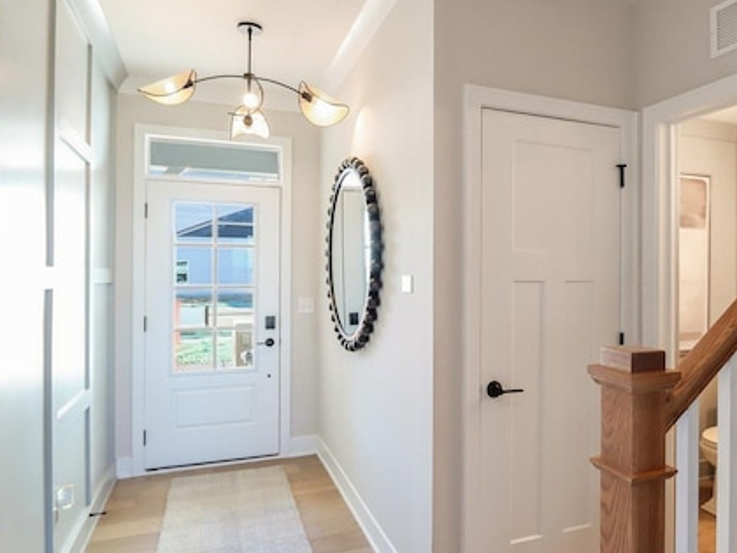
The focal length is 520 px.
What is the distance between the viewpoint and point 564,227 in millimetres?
2174

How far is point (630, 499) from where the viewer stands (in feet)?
3.09

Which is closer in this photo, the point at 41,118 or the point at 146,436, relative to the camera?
the point at 41,118

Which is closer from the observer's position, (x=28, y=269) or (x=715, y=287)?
(x=28, y=269)

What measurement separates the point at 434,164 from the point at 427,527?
4.78 feet

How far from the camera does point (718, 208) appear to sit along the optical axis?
3.30m

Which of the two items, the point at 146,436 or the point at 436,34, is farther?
the point at 146,436

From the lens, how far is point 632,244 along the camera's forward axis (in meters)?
2.26

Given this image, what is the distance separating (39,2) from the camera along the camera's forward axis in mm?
2178

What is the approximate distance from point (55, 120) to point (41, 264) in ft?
2.06

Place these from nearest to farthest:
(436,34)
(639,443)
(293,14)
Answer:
(639,443) < (436,34) < (293,14)

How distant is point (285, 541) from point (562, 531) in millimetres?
1481

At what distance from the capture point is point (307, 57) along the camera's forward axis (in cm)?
342

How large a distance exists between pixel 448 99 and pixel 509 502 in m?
1.66

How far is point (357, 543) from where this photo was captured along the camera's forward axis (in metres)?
2.80

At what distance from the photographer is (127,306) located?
154 inches

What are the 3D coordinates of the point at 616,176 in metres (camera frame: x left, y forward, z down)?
(-1.15, 2.25, -0.46)

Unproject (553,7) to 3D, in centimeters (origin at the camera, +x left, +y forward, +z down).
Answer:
(-81, 215, -117)

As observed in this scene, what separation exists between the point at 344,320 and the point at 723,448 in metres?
2.48

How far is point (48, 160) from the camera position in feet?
7.52

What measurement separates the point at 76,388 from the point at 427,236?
1984 mm

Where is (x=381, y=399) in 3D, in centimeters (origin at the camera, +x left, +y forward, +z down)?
(-8, 268, 63)

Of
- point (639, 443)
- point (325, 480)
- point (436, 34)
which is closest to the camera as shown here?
point (639, 443)
